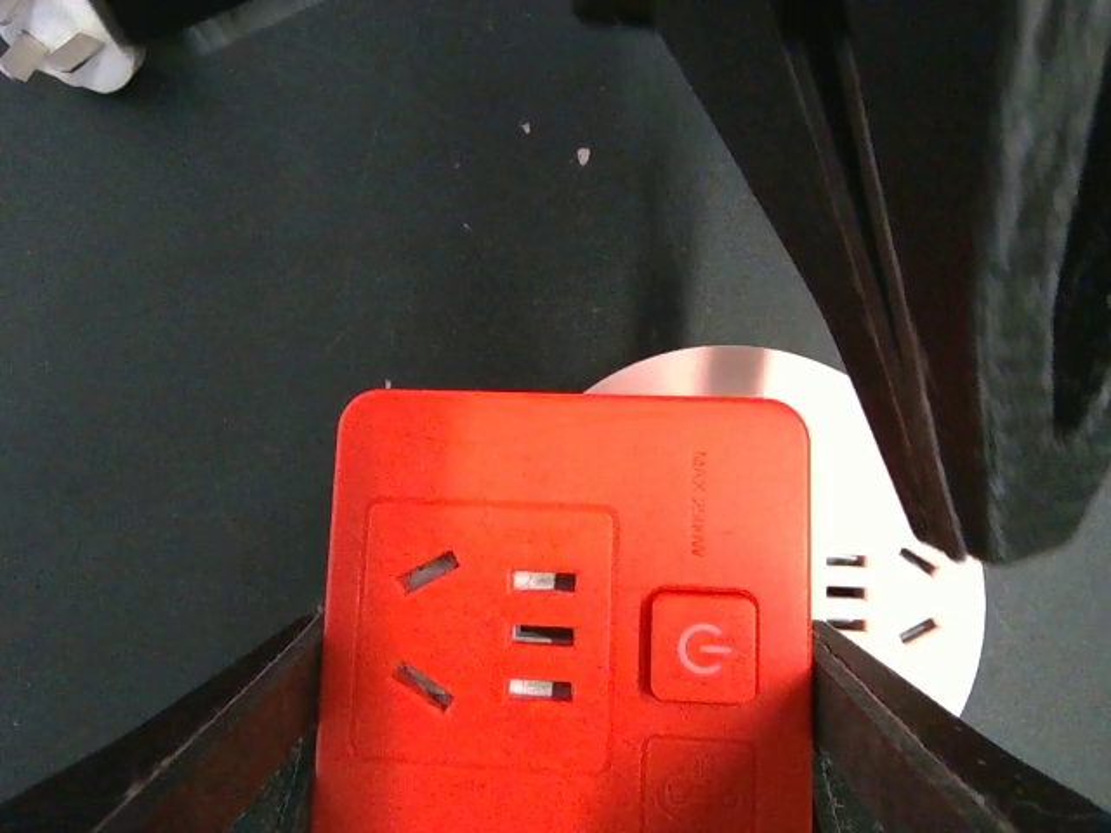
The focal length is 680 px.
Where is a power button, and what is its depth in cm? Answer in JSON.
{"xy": [703, 632], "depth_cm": 7.8}
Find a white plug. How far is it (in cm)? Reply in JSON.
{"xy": [59, 39], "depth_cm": 17.2}
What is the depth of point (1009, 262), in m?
0.060
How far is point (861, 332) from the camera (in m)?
0.077
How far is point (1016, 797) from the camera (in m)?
0.055
